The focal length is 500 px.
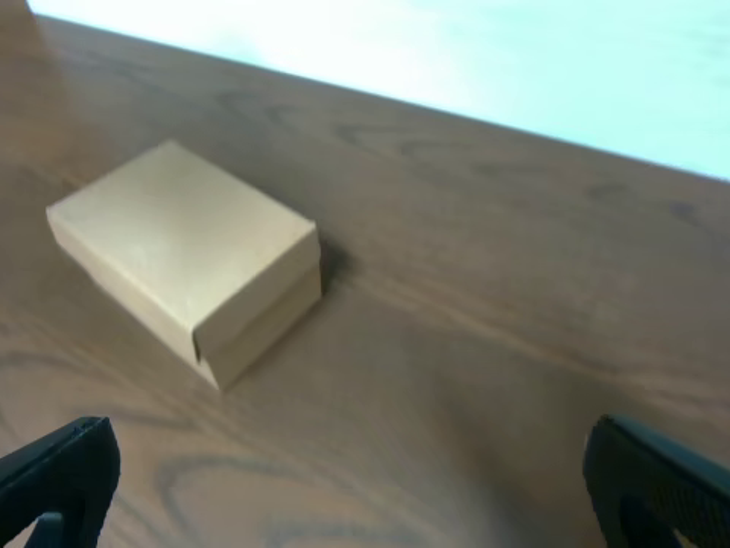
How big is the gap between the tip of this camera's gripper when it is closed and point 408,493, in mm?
306

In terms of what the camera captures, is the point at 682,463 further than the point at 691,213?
No

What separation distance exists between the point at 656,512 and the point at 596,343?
0.420 meters

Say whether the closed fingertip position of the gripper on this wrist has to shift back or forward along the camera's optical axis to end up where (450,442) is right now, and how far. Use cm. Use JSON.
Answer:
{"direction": "forward", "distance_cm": 30.1}

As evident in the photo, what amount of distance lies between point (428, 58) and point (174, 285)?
1.601ft

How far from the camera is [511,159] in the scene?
24.78 inches

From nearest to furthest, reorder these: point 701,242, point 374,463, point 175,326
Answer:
point 175,326 → point 374,463 → point 701,242

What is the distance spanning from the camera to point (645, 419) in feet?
1.344

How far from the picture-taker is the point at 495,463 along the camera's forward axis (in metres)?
0.385

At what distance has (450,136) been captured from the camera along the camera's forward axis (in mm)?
660

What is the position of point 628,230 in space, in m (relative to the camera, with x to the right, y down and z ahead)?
(0.290, -0.048, 0.550)

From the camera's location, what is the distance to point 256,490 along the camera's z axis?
368 millimetres

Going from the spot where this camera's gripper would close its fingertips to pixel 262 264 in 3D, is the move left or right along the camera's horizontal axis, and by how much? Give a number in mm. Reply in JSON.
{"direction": "left", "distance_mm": 76}

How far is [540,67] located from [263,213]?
1.383ft

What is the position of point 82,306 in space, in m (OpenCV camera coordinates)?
(-0.278, 0.032, 0.474)

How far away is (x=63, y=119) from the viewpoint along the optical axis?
68.1cm

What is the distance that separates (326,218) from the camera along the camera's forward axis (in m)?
0.558

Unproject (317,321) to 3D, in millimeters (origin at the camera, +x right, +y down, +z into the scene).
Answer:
(-46, 45, 467)

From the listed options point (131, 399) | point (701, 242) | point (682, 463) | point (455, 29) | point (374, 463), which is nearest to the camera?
point (682, 463)

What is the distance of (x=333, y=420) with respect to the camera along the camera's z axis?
0.405m

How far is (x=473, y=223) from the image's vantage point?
555 millimetres

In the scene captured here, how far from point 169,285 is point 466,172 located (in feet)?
1.284

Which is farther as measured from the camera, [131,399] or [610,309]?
[610,309]

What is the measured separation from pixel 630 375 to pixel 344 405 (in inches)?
9.84

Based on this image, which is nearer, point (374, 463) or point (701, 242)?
point (374, 463)

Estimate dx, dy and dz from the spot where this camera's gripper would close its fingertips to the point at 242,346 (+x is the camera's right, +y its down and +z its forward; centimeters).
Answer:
(-9.9, 2.6, 31.3)

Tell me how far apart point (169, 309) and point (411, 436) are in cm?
21.1
